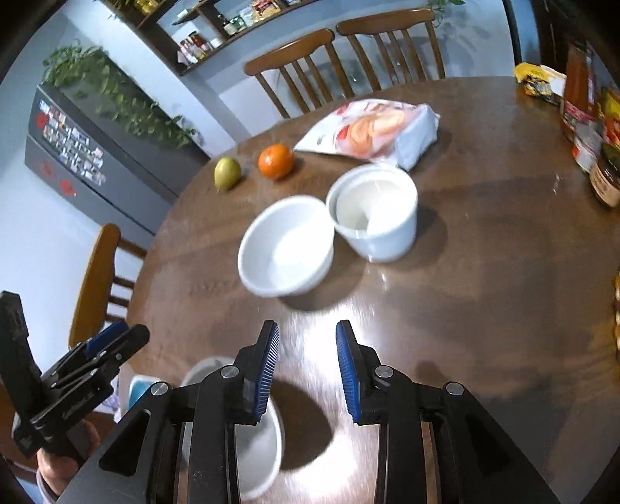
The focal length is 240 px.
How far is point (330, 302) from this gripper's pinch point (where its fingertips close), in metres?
0.112

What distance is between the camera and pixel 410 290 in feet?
0.678

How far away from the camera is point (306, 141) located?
1.224 ft

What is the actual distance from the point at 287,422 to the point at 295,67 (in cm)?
118.9

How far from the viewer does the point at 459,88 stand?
0.976ft

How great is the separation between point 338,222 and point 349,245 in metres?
0.055

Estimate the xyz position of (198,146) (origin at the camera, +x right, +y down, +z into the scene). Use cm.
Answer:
(-69.2, -75.2, 126.7)

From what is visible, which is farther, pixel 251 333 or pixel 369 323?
pixel 251 333

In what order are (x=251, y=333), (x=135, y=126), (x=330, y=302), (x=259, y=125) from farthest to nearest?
(x=259, y=125), (x=135, y=126), (x=251, y=333), (x=330, y=302)

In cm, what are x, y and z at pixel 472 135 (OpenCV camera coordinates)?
(23.4, -18.6, 24.4)

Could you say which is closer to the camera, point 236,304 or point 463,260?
point 463,260

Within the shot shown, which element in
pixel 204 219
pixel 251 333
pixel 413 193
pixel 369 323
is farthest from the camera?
pixel 204 219

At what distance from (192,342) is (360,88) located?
1.278 metres

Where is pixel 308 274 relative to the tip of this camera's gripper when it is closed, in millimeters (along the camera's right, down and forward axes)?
(-1, -29, 80)

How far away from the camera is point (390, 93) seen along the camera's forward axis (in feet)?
1.227

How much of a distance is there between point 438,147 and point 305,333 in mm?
293

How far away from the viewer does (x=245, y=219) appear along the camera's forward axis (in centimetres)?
37.3

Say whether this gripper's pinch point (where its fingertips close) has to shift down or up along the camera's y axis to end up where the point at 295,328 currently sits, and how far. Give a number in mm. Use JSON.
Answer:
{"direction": "down", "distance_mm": 29}

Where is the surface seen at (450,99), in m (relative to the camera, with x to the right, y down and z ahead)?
(0.255, -0.298, 0.294)

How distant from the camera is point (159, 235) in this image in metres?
0.545

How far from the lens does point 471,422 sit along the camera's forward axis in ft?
0.173

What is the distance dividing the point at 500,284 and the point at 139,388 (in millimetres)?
506

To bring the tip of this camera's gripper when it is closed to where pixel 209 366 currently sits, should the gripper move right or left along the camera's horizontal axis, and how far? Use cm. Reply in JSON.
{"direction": "left", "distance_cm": 9.5}

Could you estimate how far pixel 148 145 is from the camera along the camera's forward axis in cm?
94.3

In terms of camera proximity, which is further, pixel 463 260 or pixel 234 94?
pixel 234 94

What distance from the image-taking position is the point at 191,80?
2.874 feet

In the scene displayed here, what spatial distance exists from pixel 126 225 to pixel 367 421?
177.0 cm
